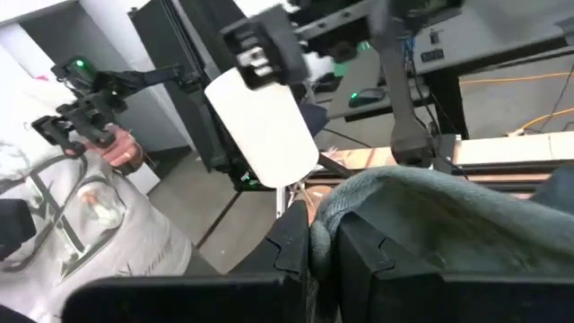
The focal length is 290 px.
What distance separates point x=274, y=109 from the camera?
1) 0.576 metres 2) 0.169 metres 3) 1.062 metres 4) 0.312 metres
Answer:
1
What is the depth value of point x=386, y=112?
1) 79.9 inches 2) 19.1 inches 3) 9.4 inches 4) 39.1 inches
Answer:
4
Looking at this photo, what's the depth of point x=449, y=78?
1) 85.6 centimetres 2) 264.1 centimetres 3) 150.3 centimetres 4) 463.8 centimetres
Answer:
1
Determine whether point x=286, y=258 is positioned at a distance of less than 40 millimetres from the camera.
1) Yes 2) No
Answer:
2
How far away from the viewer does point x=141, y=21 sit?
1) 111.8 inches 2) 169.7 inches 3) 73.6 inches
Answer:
1
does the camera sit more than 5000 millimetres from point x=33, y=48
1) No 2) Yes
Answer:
1
